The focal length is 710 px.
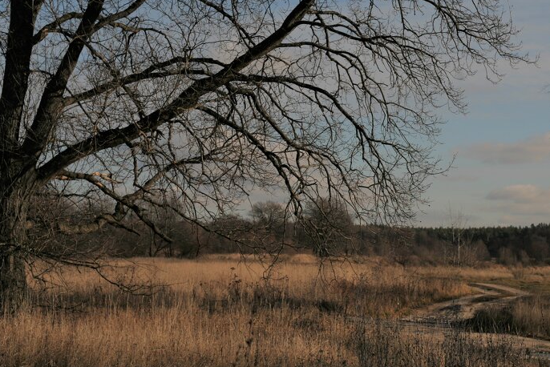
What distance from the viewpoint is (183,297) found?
1762 centimetres

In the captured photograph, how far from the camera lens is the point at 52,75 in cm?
1119

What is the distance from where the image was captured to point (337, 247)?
1204cm

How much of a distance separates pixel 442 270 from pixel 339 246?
114 feet

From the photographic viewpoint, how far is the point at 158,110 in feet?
34.5

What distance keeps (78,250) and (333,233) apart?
173 inches

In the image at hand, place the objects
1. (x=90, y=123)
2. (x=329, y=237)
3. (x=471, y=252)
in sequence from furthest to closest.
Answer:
(x=471, y=252)
(x=329, y=237)
(x=90, y=123)

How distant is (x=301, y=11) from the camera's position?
1122 centimetres

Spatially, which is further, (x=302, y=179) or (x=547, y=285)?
(x=547, y=285)

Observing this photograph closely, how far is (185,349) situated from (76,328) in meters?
1.62

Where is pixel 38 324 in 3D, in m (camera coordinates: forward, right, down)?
(9.75, -3.10, 1.85)

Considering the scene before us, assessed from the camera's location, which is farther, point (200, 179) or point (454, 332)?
point (200, 179)

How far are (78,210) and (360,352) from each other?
6269 mm

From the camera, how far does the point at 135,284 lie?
1271 cm

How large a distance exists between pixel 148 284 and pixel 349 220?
4175 mm

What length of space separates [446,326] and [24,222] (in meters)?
6.86

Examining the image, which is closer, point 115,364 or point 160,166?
point 115,364

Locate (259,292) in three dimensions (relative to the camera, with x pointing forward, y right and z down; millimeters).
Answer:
(17946, -372, 2734)

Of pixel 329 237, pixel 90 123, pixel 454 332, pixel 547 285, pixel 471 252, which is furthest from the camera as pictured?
pixel 471 252

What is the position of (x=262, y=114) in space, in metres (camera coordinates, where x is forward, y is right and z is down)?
(11.39, -0.19, -1.11)

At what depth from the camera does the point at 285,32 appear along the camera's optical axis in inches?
446

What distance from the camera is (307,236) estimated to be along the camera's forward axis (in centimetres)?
1184

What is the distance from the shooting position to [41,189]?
11.9 m
